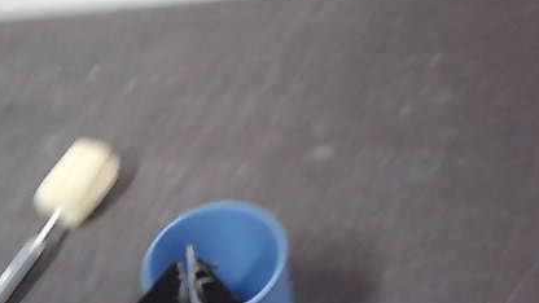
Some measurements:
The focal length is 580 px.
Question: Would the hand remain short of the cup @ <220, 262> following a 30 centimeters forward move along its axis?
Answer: no

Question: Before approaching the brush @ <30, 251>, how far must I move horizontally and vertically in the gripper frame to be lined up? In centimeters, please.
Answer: left by 14.3; down by 19.2

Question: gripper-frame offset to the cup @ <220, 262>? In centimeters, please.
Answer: right by 2.1; down by 12.6; forward by 21.8

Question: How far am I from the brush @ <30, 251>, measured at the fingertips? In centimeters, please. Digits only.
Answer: 42.3

